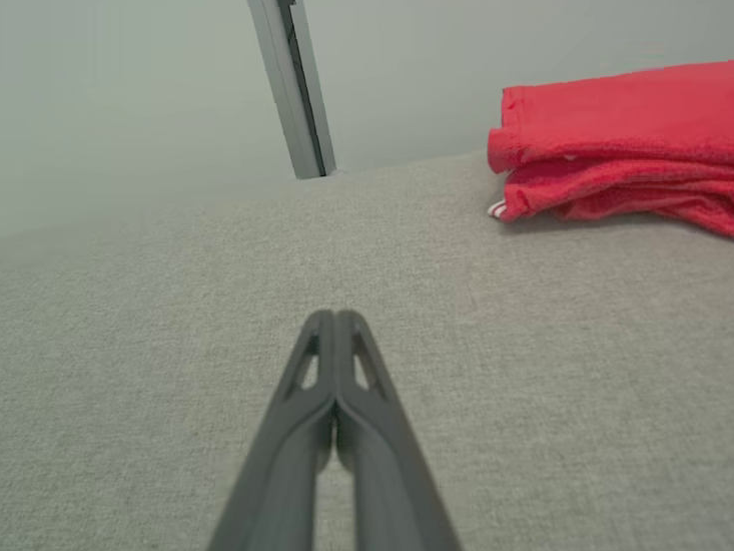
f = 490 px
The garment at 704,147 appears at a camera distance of 257 millimetres.
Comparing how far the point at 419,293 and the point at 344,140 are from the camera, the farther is the point at 344,140.
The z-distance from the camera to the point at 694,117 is 274 millimetres.
